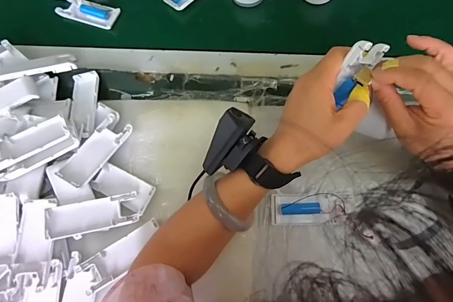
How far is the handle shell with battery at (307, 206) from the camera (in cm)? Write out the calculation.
Edge pixels: (271, 209), (353, 207)
Real size ≈ 10.6 cm
Size in the image = √((353 - 271)² + (209 - 207)²) = 82 px
Focal length ≈ 310 px
Distance from the camera = focal length × real size / size in the image = 310 × 10.6 / 82 = 40.1 cm
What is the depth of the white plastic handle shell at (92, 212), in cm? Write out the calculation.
Edge pixels: (46, 230), (137, 213)
Real size ≈ 11.7 cm
Size in the image = √((137 - 46)² + (230 - 213)²) = 93 px
Distance from the camera = focal length × real size / size in the image = 310 × 11.7 / 93 = 39.0 cm
